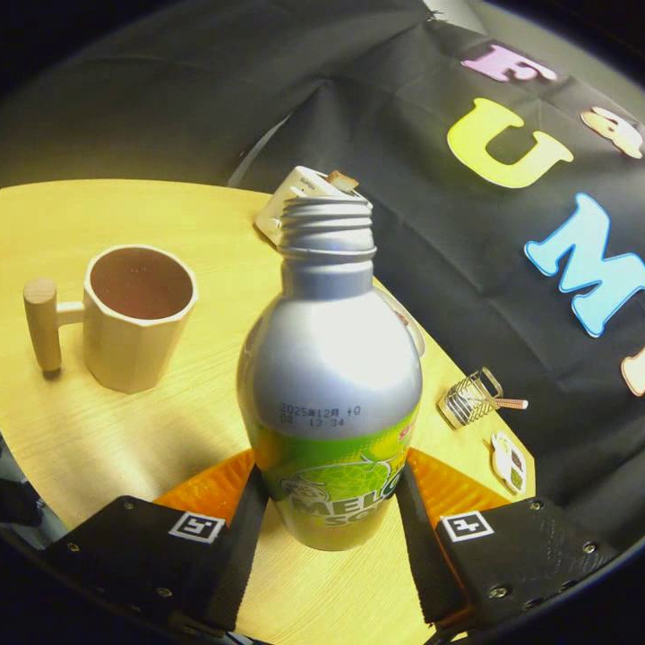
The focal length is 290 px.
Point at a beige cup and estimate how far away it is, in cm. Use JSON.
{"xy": [140, 289], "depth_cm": 22.9}
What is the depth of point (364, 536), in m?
0.125
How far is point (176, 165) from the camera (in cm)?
70.8
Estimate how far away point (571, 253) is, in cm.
52.7
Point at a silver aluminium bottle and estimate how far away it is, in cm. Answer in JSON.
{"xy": [327, 364], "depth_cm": 7.6}
